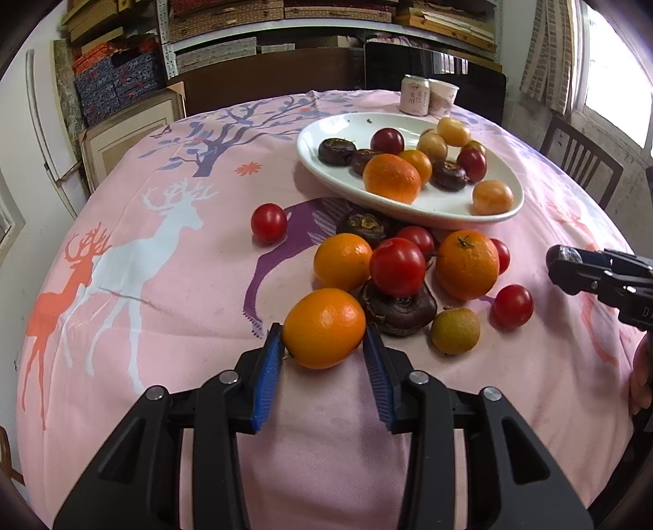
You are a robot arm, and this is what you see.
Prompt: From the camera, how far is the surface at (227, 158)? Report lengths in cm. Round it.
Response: Looks like 30cm.

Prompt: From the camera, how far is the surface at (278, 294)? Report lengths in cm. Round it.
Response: Looks like 16cm.

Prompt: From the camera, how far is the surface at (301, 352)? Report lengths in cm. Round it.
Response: Looks like 11cm.

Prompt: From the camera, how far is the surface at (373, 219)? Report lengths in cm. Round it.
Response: Looks like 18cm.

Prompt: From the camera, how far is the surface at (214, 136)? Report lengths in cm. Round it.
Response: Looks like 37cm.

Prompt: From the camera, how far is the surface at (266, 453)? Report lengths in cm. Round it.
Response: Looks like 10cm.

